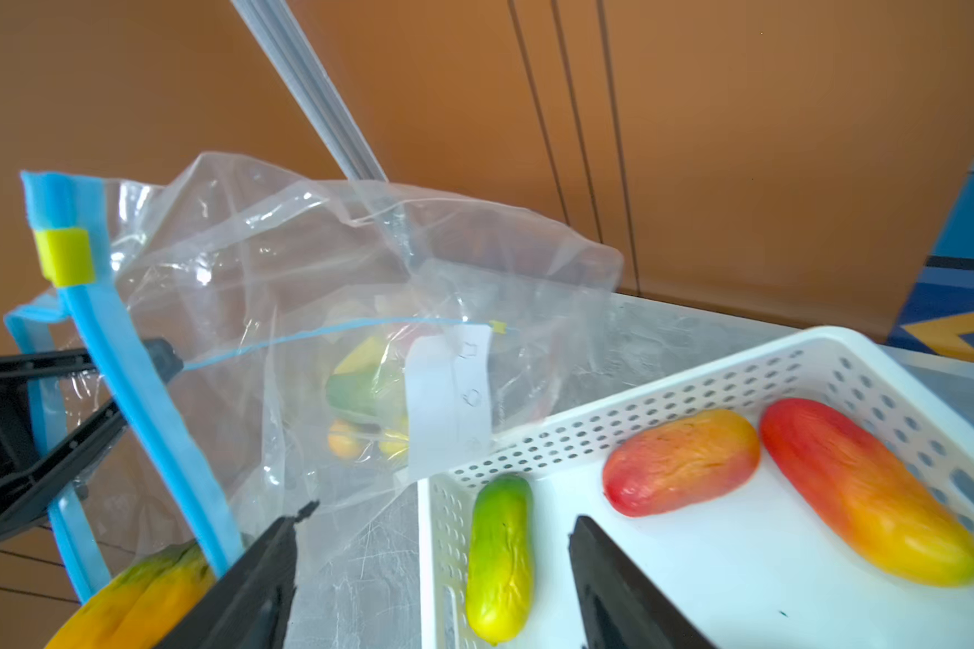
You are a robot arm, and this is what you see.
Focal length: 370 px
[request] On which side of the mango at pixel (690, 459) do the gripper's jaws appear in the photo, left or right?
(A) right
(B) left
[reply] B
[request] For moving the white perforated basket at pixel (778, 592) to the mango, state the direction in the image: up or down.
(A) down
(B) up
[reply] B
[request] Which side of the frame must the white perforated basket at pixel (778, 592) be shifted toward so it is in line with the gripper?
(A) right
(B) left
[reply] B
